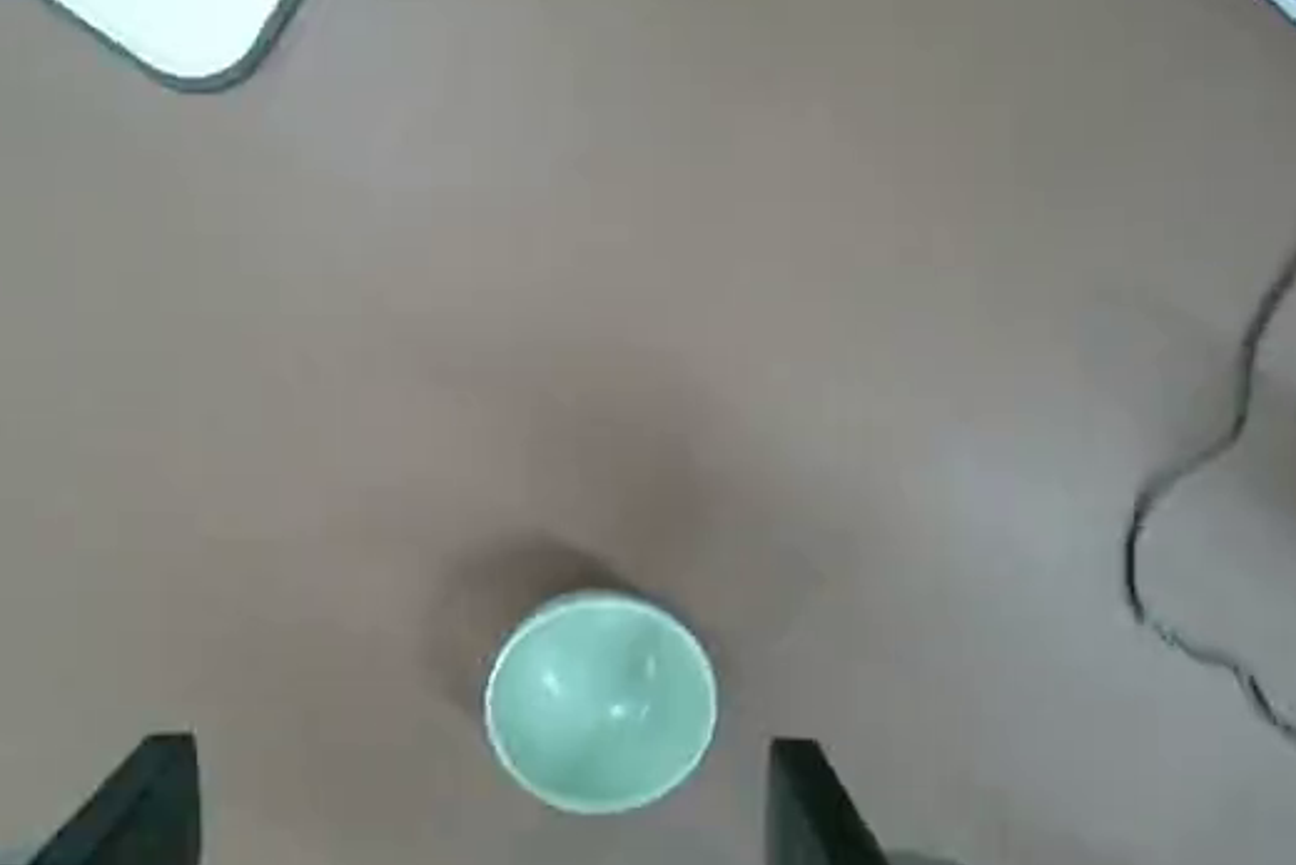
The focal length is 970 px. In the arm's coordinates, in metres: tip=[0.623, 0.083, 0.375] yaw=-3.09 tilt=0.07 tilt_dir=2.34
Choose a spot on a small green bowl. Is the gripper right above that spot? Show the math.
Small green bowl: pixel (604, 704)
Going straight down, the gripper lands at: (506, 412)
Offset right in the image: about 0.052 m
Offset up in the image: about -0.163 m
Image right, in the arm's axes = (cos(yaw), sin(yaw)) = (cos(-3.09), sin(-3.09)) = (-0.999, -0.052)
Image up, in the arm's axes = (-sin(yaw), cos(yaw)) = (0.052, -0.999)
Move = offset right * image right + offset up * image up = 0.052 * (-0.999, -0.052) + (-0.163) * (0.052, -0.999) = (-0.060, 0.160) m
Goal = tip + move = (0.623, 0.083) + (-0.060, 0.160) = (0.563, 0.243) m
Distance to move = sqrt((-0.060)^2 + 0.160^2) = 0.171 m
Lined up (within 0.02 m)? 0.171 >= 0.02, so no
